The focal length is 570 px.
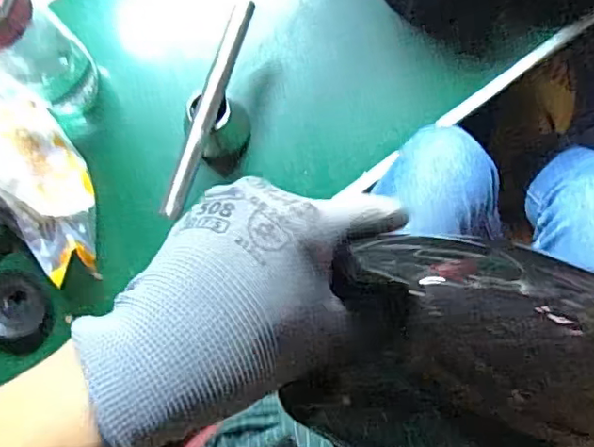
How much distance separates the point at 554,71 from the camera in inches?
34.46

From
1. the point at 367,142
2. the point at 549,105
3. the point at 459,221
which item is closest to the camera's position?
the point at 459,221

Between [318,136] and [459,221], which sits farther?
[318,136]

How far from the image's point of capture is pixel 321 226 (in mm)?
224

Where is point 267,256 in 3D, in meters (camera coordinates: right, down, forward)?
(-0.011, 0.013, 0.213)

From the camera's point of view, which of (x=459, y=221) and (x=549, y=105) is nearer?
(x=459, y=221)

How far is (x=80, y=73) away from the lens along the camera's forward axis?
539 mm

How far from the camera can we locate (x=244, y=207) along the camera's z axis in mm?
224

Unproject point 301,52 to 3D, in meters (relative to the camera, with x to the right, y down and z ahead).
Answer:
(0.005, -0.166, 0.561)

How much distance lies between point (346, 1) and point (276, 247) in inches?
16.63

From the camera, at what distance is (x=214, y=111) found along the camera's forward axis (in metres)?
0.503

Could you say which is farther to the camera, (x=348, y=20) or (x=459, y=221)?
(x=348, y=20)

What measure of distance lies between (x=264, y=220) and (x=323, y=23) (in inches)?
15.62

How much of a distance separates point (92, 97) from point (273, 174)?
19.5 centimetres

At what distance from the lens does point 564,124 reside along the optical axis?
88.7 centimetres

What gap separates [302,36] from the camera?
0.564 meters

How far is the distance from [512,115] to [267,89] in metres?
0.449

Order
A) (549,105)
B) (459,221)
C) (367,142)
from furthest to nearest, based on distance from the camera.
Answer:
(549,105), (367,142), (459,221)

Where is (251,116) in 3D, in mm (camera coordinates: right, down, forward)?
(-43, -104, 561)

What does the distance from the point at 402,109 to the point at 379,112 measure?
2.3cm

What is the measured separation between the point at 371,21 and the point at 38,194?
350 mm

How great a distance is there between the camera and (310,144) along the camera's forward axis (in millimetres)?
547

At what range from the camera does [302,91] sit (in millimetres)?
556
